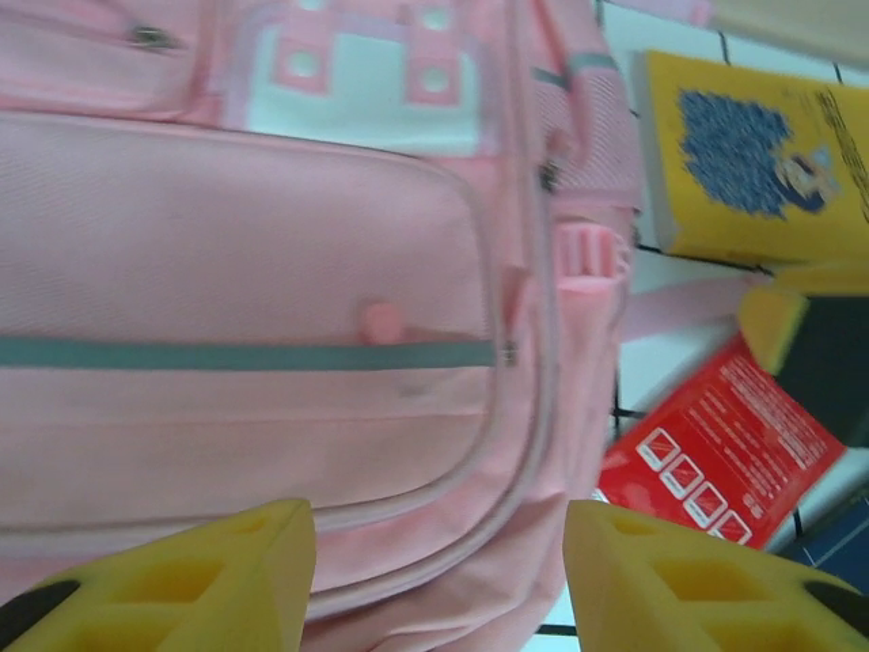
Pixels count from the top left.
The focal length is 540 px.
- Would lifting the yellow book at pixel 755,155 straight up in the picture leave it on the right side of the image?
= yes
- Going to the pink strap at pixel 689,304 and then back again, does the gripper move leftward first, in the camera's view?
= no
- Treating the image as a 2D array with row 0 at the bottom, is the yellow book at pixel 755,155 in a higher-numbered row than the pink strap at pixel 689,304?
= yes
